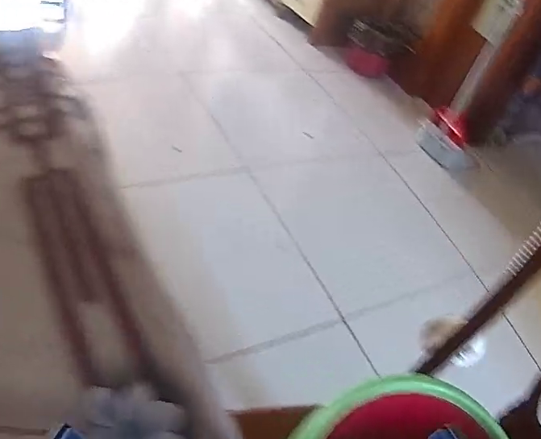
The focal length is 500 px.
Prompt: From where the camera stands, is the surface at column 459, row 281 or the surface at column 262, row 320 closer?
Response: the surface at column 262, row 320

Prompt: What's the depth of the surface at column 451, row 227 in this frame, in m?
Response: 1.70 meters

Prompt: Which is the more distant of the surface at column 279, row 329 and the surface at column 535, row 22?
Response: the surface at column 535, row 22

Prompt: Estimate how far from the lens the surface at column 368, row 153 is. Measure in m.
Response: 1.86 meters

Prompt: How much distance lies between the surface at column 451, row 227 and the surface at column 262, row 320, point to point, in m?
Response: 0.86 meters

